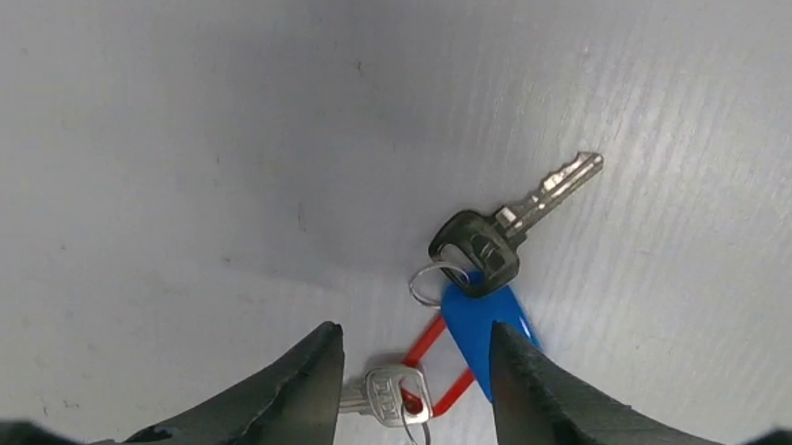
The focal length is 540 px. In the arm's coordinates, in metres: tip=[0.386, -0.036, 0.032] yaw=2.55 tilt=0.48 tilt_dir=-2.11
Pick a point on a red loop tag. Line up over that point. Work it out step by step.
Red loop tag: at (438, 369)
Going straight down, the gripper lands at: (420, 303)
Gap right in the image: about 0.006 m
Gap up in the image: about -0.025 m
Image right, in the arm's axes = (cos(yaw), sin(yaw)) = (cos(2.55), sin(2.55)) = (-0.830, 0.558)
Image up, in the arm's axes = (-sin(yaw), cos(yaw)) = (-0.558, -0.830)
Move = gap right * image right + gap up * image up = 0.006 * (-0.830, 0.558) + (-0.025) * (-0.558, -0.830) = (0.009, 0.024) m
Goal = tip + move = (0.386, -0.036) + (0.009, 0.024) = (0.395, -0.012) m
Distance to move = sqrt(0.009^2 + 0.024^2) = 0.026 m
Already lined up (within 0.02 m)? 0.026 >= 0.02, so no
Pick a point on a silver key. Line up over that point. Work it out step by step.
Silver key: at (391, 396)
Going straight down, the gripper lands at: (420, 303)
Gap right in the image: about -0.010 m
Gap up in the image: about -0.036 m
Image right, in the arm's axes = (cos(yaw), sin(yaw)) = (cos(2.55), sin(2.55)) = (-0.830, 0.558)
Image up, in the arm's axes = (-sin(yaw), cos(yaw)) = (-0.558, -0.830)
Move = gap right * image right + gap up * image up = -0.010 * (-0.830, 0.558) + (-0.036) * (-0.558, -0.830) = (0.028, 0.024) m
Goal = tip + move = (0.386, -0.036) + (0.028, 0.024) = (0.414, -0.012) m
Distance to move = sqrt(0.028^2 + 0.024^2) = 0.037 m
Already lined up (within 0.02 m)? 0.037 >= 0.02, so no
